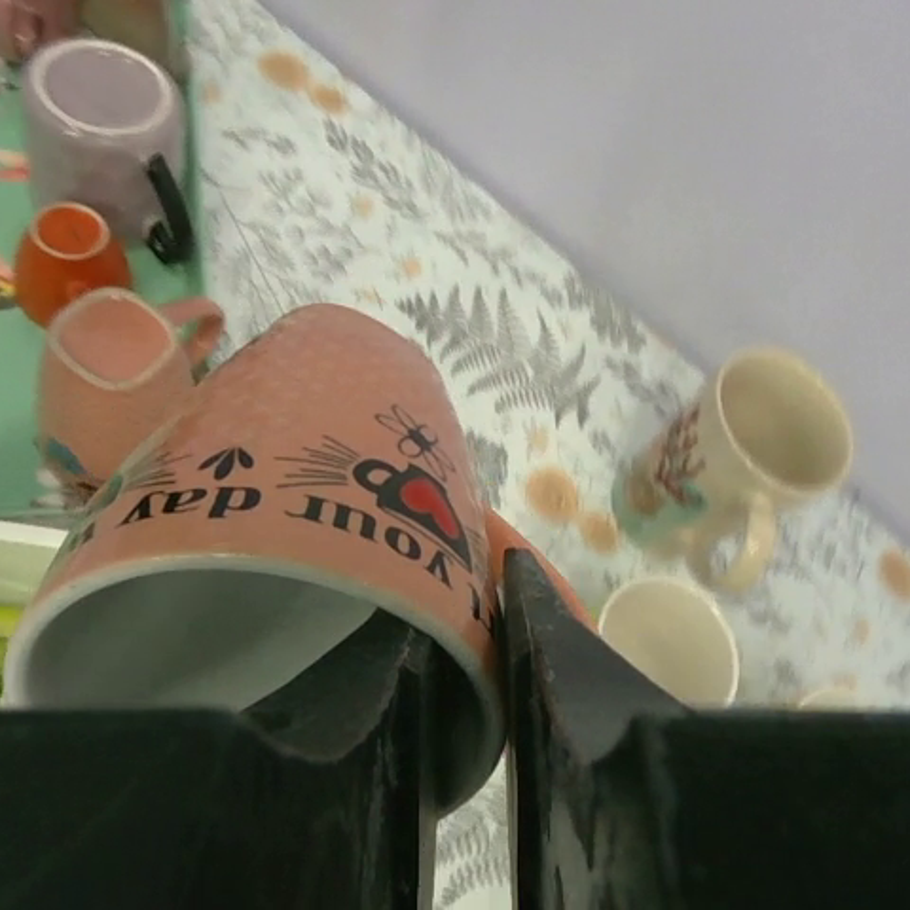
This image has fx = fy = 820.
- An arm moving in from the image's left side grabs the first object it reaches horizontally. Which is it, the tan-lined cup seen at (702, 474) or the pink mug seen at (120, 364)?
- The pink mug.
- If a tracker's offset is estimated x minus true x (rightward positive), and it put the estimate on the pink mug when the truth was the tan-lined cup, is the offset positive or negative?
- Negative.
